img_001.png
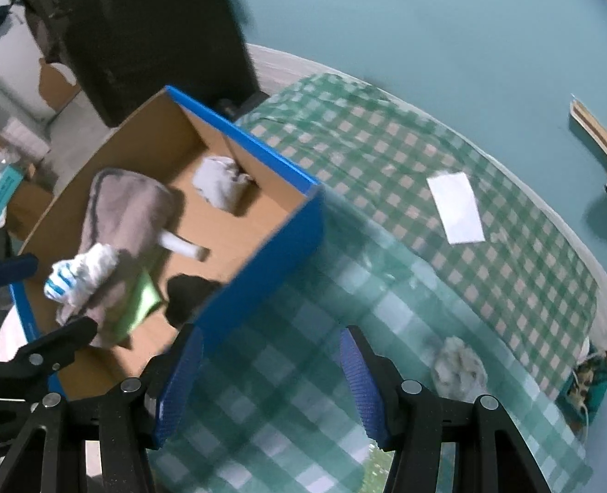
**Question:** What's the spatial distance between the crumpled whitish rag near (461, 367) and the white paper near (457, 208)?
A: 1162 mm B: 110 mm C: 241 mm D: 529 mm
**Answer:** D

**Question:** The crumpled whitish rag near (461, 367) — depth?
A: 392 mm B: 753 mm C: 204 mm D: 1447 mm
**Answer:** C

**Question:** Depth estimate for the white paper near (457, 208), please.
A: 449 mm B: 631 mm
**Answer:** B

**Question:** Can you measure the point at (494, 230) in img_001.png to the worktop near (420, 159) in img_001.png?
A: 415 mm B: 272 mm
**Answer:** B

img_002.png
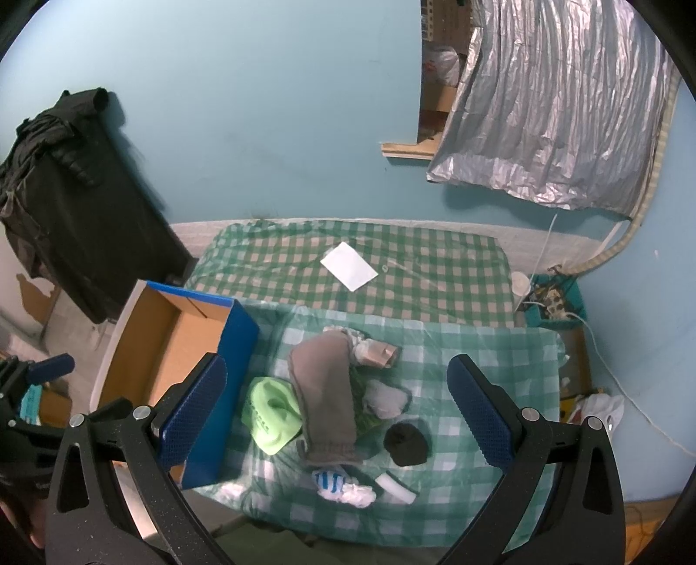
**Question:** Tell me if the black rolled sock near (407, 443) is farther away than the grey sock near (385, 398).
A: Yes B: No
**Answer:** B

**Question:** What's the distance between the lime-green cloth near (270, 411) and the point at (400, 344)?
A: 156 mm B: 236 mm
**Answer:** B

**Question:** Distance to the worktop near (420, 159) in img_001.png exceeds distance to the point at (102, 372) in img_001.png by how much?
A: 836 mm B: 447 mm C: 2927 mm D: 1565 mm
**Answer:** B

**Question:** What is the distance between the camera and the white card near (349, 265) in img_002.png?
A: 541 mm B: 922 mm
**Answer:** B

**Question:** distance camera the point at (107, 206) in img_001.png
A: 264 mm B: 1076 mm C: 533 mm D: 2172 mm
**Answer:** A

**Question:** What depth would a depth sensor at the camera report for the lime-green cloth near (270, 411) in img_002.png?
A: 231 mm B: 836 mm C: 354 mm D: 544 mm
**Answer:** C

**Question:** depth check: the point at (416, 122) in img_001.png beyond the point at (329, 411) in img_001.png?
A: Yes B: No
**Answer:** A

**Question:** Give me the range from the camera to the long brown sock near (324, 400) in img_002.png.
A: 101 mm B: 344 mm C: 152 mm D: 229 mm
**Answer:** B

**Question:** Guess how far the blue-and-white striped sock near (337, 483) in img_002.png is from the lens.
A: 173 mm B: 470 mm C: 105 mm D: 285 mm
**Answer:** D

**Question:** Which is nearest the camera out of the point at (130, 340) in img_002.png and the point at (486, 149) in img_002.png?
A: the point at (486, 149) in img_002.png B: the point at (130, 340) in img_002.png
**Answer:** B

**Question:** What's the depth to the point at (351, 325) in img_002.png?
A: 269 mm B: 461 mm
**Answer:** B

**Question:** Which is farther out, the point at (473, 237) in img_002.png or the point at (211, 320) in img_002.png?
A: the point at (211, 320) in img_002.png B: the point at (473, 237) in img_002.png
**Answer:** B

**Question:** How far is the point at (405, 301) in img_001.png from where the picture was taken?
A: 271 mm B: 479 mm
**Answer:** A

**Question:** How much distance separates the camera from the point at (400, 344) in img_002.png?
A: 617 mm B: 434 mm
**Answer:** B

